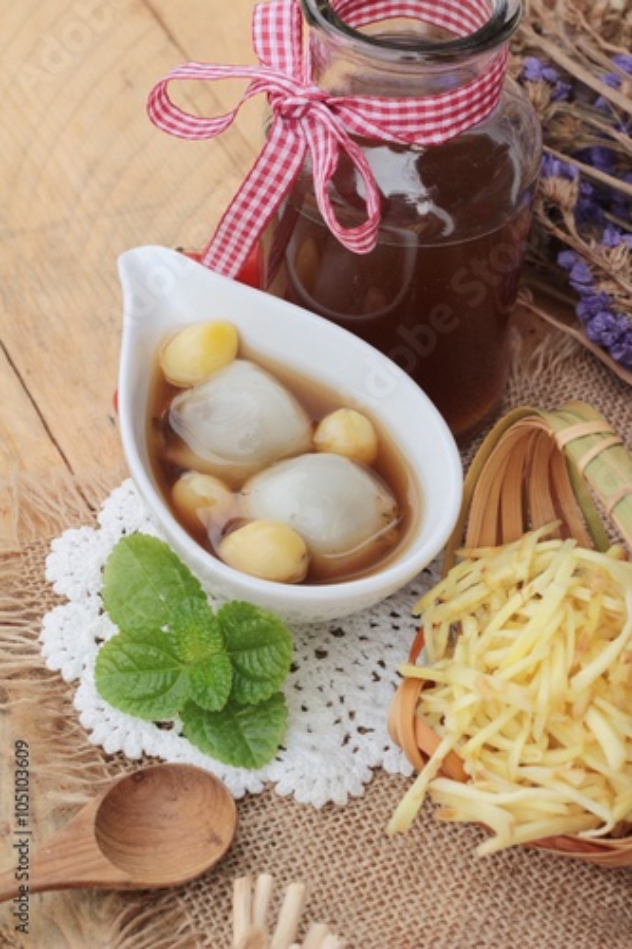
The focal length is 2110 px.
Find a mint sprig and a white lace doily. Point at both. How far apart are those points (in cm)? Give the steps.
Mint sprig: at (192, 655), depth ≈ 63.7 cm
White lace doily: at (314, 686), depth ≈ 66.0 cm
Gap across the image ≈ 3.8 cm
Depth gap = 66.0 − 63.7 = 2.3 cm
Distance = √(gap across the image² + depth gap²) = √(3.8² + 2.3²) = 4.4 cm
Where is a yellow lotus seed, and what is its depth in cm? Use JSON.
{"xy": [266, 551], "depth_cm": 62.9}
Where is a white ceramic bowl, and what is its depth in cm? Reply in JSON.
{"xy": [312, 357], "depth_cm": 68.6}
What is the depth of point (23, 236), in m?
0.778
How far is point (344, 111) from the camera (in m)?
0.649
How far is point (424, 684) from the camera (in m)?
0.639
